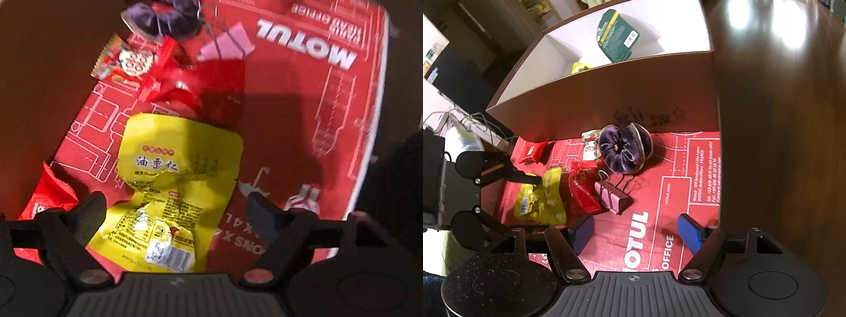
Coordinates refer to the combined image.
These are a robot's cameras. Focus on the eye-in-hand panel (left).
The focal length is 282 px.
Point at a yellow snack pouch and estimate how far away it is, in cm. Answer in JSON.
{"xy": [177, 189], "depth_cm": 17.5}
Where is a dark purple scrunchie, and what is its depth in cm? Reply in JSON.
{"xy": [165, 8], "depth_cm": 21.6}
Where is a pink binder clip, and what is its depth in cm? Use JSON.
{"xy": [225, 46], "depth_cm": 20.5}
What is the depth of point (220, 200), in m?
0.175
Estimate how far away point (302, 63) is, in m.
0.204
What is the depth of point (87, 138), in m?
0.218
